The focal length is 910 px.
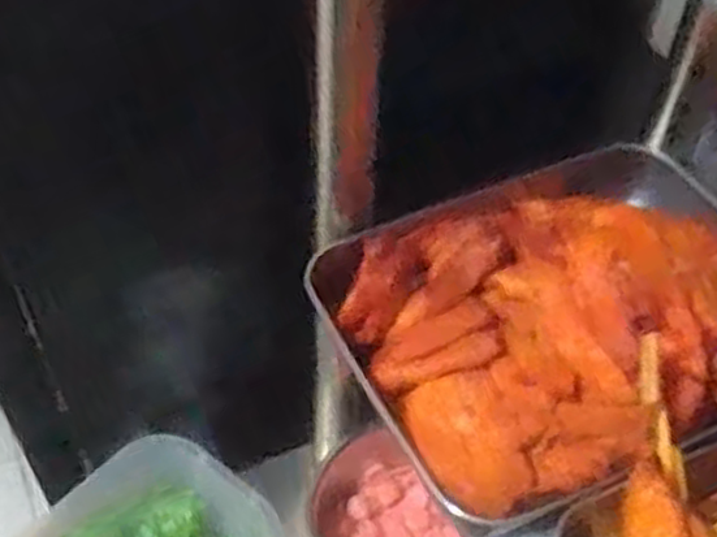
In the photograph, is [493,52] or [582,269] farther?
[493,52]

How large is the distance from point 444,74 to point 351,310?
40.0 cm

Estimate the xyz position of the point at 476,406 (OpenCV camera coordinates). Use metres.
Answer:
(0.061, 0.071, 0.467)

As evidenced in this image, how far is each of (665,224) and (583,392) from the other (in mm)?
122

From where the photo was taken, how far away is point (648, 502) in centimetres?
40.6

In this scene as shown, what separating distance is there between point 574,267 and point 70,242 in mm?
353

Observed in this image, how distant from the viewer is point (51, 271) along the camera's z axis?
0.653 meters

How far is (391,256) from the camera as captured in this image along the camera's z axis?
1.638 ft

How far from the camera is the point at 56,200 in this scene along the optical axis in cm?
62.0

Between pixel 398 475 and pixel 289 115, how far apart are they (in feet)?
0.916

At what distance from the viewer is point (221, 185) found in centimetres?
66.0

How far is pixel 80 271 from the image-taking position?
0.661 m

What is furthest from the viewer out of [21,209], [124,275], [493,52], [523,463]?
[493,52]

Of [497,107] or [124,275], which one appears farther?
[497,107]

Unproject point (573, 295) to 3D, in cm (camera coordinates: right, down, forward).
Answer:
(11.9, 1.5, 50.3)

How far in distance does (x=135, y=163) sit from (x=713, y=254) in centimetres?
37.4

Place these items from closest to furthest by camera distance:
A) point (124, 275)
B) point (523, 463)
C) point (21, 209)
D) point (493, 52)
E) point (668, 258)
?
point (523, 463) → point (668, 258) → point (21, 209) → point (124, 275) → point (493, 52)

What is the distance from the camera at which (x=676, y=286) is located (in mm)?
493

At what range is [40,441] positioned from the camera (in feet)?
2.180

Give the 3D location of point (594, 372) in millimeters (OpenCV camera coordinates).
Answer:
(126, 56, 485)

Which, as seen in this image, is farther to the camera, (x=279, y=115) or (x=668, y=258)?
(x=279, y=115)

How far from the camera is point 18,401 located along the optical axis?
0.646 meters

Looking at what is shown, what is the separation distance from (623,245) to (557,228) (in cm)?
3.8
